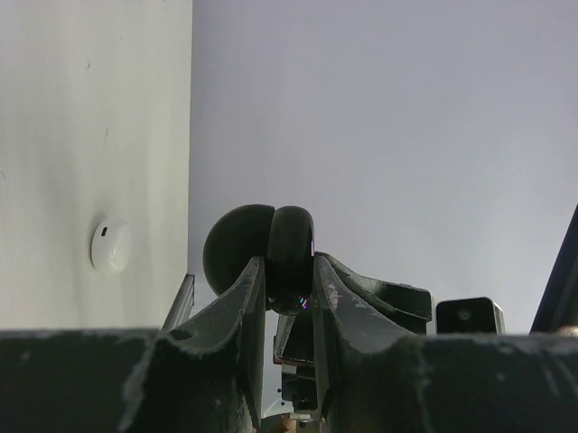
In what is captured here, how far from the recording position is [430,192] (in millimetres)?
795

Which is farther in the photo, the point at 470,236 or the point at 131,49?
the point at 470,236

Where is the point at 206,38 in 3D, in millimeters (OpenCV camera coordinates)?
(-167, -337, 663)

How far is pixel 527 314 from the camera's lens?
0.920 metres

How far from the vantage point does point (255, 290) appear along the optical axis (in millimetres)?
106

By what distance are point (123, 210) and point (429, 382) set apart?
0.360m

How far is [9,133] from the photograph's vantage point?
0.178 metres

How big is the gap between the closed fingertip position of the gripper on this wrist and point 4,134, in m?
0.158

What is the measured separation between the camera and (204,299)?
83.6cm

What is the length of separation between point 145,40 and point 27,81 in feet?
0.715

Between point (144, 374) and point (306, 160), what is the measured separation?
728 millimetres

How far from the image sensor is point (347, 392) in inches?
2.70

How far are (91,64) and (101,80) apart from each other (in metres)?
0.020

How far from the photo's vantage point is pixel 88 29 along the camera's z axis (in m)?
0.250

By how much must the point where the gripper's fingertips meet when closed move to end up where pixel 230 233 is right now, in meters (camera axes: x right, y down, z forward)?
(-0.027, -0.011, 0.010)

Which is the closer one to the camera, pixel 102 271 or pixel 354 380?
pixel 354 380

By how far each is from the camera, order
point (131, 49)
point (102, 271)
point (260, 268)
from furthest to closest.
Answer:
point (131, 49) > point (102, 271) > point (260, 268)

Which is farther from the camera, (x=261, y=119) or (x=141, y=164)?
(x=261, y=119)

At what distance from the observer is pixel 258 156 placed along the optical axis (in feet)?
2.428

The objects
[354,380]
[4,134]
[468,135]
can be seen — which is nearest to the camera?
[354,380]

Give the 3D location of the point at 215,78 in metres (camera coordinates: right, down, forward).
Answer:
(-0.155, -0.268, 0.686)

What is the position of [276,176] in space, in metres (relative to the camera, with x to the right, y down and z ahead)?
(-0.038, -0.084, 0.755)

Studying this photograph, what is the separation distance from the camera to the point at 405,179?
78.0 centimetres

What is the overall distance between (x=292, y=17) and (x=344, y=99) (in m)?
0.184

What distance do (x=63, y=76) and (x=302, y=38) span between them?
21.45 inches

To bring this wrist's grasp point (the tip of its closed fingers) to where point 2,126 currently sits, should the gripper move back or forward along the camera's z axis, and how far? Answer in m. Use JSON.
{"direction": "forward", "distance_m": 0.024}

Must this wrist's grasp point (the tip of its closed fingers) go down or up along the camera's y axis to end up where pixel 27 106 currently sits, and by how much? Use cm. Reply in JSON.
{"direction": "up", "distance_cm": 7.9}
